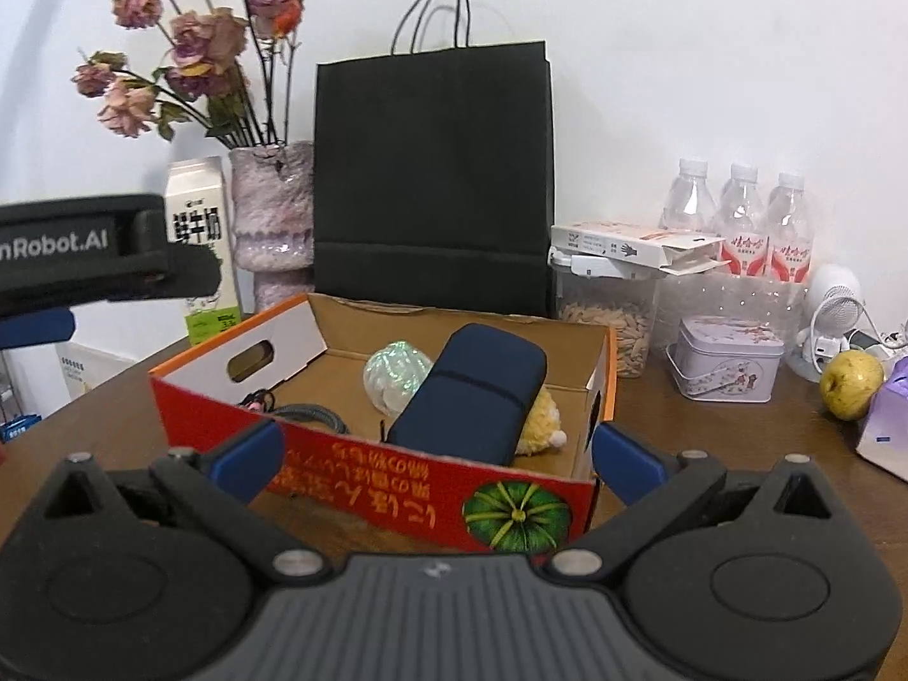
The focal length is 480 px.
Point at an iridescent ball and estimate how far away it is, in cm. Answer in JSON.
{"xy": [397, 372], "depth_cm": 38.5}
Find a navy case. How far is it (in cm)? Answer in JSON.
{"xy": [470, 395], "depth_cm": 28.8}
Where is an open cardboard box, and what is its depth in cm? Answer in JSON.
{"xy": [375, 465], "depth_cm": 25.3}
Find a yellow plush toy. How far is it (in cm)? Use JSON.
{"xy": [544, 420], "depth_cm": 32.7}
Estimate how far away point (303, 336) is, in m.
0.498
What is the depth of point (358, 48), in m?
0.535
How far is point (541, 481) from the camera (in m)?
0.218
